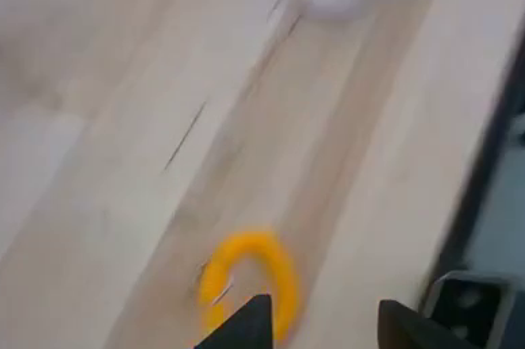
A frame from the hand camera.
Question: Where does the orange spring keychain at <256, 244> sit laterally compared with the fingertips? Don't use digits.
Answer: left by three centimetres

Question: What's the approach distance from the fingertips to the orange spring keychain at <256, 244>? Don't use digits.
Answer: nine centimetres

